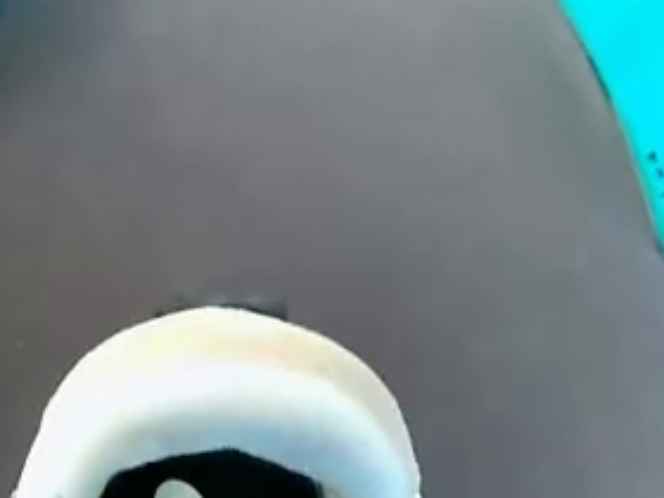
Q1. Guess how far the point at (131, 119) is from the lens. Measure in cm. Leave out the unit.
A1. 20.2

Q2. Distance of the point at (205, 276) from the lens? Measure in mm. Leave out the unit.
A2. 179

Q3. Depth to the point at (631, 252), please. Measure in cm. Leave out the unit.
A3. 25.8

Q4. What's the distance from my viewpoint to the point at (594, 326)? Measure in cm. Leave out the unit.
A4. 22.4

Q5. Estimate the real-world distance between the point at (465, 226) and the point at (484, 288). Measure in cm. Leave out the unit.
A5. 3.0

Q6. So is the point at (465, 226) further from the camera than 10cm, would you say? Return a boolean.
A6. True

